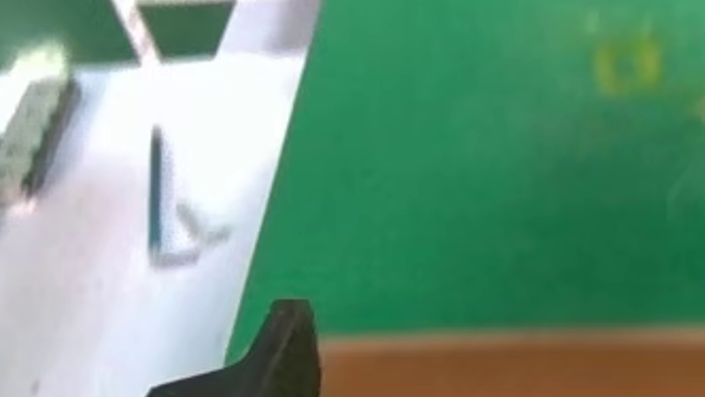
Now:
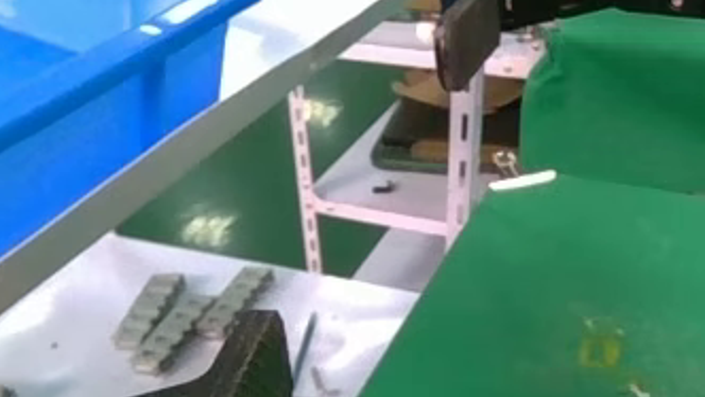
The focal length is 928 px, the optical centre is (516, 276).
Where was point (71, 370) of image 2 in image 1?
out of view
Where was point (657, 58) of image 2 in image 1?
out of view
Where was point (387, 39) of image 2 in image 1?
out of view
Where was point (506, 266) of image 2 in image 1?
out of view
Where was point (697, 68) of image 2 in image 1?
out of view
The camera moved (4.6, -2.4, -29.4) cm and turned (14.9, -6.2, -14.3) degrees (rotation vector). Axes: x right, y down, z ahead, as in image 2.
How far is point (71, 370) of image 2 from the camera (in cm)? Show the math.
In image 1: out of view, so can't triangulate
Estimated depth ≈ 86.8 cm
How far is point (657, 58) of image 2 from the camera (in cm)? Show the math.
In image 1: out of view, so can't triangulate
Estimated depth ≈ 136.5 cm
